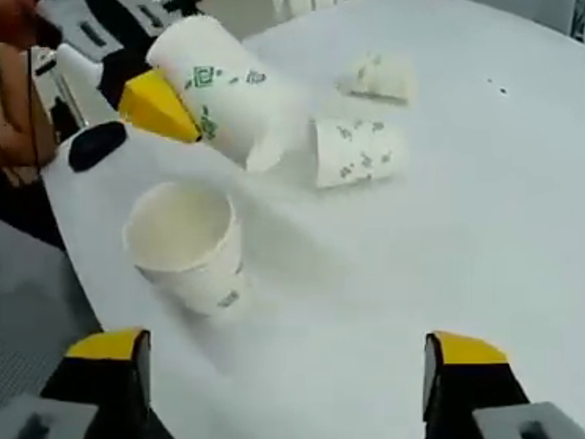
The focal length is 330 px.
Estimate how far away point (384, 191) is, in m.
0.324
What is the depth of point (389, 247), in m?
0.277
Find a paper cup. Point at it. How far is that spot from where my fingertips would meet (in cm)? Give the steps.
Where the fingertips would meet: at (312, 310), depth ~ 12.8 cm
Paper cup: at (357, 150), depth ~ 29.0 cm
Forward = object depth - fingertip depth = 29.0 - 12.8 = 16.2 cm
Right of the fingertips ~ 5.4 cm
Down from the fingertips ~ -7.8 cm
Straight-line distance = sqrt(forward**2 + right**2 + down**2) = sqrt(16.2**2 + 5.4**2 + (-7.8)**2) = 18.8 cm
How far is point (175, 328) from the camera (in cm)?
24.2
